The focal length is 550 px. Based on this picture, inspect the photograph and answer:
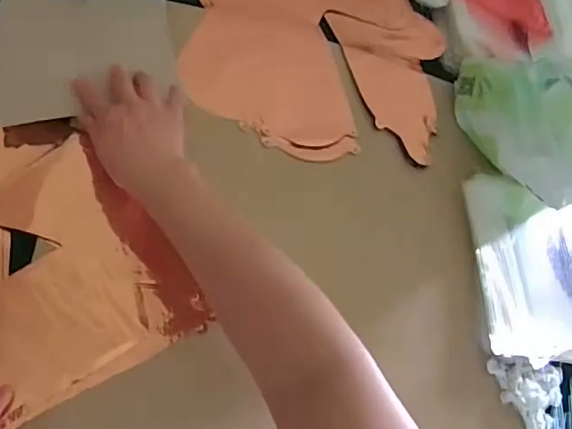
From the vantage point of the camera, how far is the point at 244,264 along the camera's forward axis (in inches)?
14.08

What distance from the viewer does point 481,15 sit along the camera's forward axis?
0.790 metres

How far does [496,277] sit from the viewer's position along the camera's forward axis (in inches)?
23.46

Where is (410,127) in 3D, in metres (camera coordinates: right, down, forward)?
(0.158, -0.104, 0.662)

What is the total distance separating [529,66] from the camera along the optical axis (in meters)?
0.627

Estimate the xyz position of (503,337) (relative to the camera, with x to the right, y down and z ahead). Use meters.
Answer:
(0.251, 0.127, 0.567)

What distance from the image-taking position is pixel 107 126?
1.513ft

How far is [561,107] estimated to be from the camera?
2.040ft

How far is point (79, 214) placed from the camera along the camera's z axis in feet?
1.579

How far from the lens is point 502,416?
55.8 centimetres

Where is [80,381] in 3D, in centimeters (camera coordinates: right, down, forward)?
(-16.6, 14.1, 41.8)

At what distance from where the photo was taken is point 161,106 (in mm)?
497
